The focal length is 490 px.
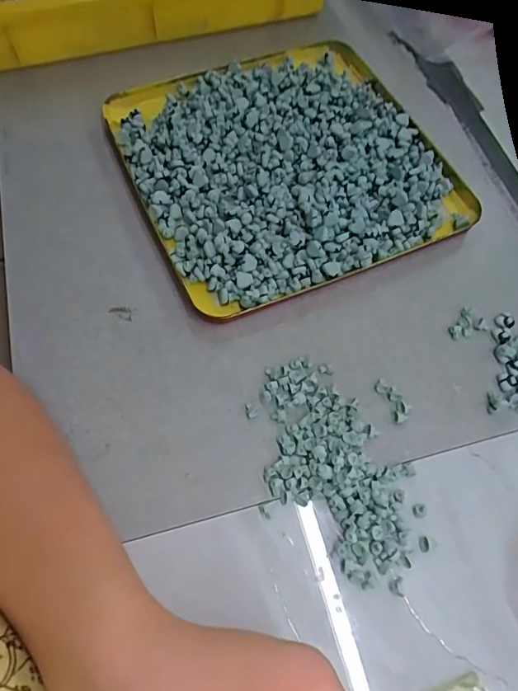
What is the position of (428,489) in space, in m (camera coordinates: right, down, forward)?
(0.103, 0.088, 0.297)

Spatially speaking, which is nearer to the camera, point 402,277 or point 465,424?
point 465,424

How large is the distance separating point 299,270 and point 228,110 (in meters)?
0.16

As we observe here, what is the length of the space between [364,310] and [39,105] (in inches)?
16.59

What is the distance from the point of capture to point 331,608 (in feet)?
0.88

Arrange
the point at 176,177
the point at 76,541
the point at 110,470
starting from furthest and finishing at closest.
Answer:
the point at 176,177, the point at 110,470, the point at 76,541

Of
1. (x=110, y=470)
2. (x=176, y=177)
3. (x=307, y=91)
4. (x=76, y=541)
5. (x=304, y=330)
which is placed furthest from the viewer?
(x=307, y=91)

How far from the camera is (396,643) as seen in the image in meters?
0.26

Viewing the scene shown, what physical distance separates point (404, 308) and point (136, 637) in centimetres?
26.7

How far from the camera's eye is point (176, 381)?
1.059 feet

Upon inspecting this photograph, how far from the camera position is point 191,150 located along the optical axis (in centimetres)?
37.5

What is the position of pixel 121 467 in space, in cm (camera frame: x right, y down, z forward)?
(-8.3, 7.4, 29.6)

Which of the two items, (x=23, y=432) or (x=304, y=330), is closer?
(x=23, y=432)

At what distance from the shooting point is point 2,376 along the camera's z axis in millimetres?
273

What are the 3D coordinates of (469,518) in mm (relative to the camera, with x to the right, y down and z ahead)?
(126, 104, 292)

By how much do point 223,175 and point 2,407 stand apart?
0.23 m

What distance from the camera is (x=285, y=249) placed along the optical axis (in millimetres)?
348

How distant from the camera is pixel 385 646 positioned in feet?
0.86

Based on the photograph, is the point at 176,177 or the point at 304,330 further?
the point at 176,177

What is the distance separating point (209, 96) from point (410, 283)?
0.751 ft

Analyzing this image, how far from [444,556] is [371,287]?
7.22 inches

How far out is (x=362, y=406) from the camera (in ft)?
1.03

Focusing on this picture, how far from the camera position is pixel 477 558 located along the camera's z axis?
28.2 centimetres
